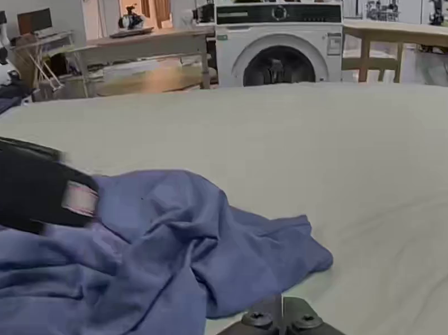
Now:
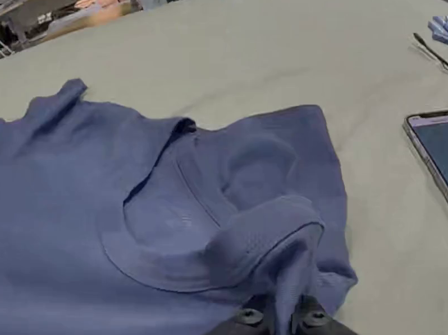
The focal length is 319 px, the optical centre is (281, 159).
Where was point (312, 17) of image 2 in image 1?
[421, 135]
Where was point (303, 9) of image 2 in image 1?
[407, 123]
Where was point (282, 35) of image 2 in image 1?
[405, 154]
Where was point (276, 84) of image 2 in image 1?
[428, 214]
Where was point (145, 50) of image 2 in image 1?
[268, 144]
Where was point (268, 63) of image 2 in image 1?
[409, 187]
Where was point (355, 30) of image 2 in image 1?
out of view
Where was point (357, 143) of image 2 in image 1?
out of view
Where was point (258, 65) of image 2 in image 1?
[401, 189]
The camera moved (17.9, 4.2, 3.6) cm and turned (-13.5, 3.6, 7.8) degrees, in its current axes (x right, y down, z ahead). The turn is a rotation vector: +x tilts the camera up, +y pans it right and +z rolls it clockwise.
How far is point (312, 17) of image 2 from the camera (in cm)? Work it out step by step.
Same point in image 1: (421, 135)
Lens distortion: too large to triangulate
Depth by eye: about 58.8 cm
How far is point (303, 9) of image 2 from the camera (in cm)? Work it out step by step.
Same point in image 1: (407, 123)
Lens distortion: too large to triangulate
Depth by eye: about 64.3 cm
